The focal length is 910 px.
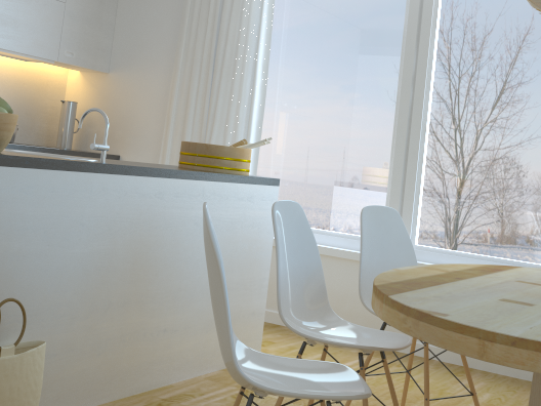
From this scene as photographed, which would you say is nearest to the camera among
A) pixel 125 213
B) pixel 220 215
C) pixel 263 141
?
pixel 125 213

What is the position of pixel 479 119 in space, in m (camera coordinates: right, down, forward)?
(1.25, -0.51, 5.58)

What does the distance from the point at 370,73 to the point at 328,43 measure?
363 millimetres

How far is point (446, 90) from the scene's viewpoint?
223 inches

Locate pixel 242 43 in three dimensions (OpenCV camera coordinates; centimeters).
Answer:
(-19, -108, 609)

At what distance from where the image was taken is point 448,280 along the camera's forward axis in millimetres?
3007

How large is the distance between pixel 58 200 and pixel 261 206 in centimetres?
165

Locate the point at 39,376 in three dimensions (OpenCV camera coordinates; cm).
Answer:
(-78, 59, 313)

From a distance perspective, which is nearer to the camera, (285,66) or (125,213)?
(125,213)

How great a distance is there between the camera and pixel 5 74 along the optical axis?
20.5ft

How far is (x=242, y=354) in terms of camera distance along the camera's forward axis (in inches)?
106

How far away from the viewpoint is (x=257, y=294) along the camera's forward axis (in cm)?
484

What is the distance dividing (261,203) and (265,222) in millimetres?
124

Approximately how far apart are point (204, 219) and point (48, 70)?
4.61m

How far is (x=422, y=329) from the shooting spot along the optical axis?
2.22m

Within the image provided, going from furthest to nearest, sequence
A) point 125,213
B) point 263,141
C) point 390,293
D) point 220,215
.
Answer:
1. point 263,141
2. point 220,215
3. point 125,213
4. point 390,293

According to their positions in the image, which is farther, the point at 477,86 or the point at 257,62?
the point at 257,62

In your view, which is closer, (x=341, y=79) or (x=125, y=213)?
(x=125, y=213)

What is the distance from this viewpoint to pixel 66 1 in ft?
20.1

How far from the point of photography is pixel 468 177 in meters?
5.61

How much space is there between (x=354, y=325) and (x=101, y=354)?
998 mm

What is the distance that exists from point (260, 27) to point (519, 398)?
2.77 metres

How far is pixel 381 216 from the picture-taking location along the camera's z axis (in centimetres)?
409
